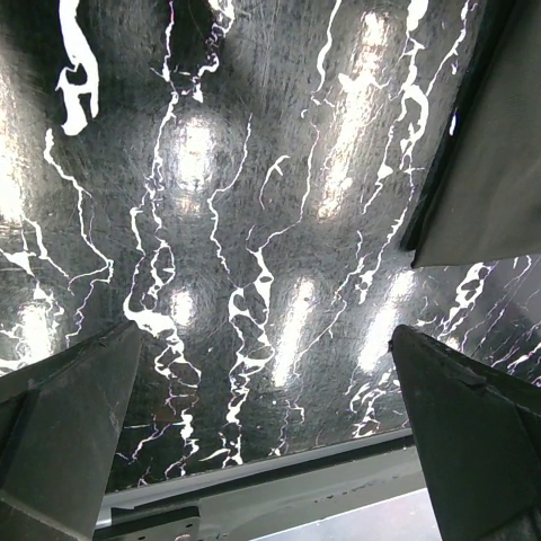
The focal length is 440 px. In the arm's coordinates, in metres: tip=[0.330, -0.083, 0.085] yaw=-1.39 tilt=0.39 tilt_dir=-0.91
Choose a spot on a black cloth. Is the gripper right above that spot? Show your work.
Black cloth: pixel (535, 179)
Going straight down, the gripper lands at: (213, 219)
Offset right in the picture ~ 0.170 m
Offset up in the picture ~ 0.003 m
Picture right, in the arm's axes = (cos(yaw), sin(yaw)) = (cos(-1.39), sin(-1.39)) = (0.180, -0.984)
Picture up, in the arm's axes = (-sin(yaw), cos(yaw)) = (0.984, 0.180)
Move = offset right * picture right + offset up * picture up = 0.170 * (0.180, -0.984) + 0.003 * (0.984, 0.180) = (0.034, -0.167) m
Target = tip + move = (0.330, -0.083) + (0.034, -0.167) = (0.364, -0.250) m
Length of the move = sqrt(0.034**2 + (-0.167)**2) = 0.170 m
Lined up (within 0.02 m)? 0.170 >= 0.02, so no
